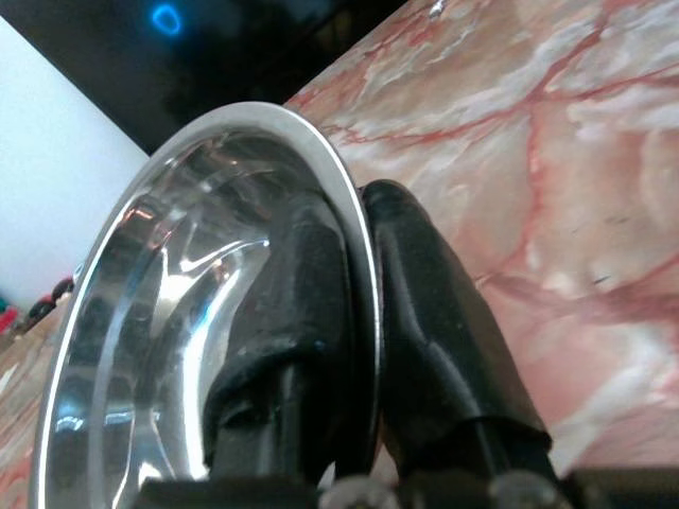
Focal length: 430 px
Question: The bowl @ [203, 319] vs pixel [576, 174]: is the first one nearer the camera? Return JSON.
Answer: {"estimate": true}

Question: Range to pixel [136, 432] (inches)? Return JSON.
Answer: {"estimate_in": 6.2}

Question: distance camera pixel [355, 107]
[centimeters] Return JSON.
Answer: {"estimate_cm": 49.9}

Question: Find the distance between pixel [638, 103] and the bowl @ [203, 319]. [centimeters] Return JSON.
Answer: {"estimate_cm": 23.2}

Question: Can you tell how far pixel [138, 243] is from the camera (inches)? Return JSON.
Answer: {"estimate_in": 6.8}

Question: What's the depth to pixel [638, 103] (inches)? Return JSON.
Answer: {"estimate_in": 8.5}

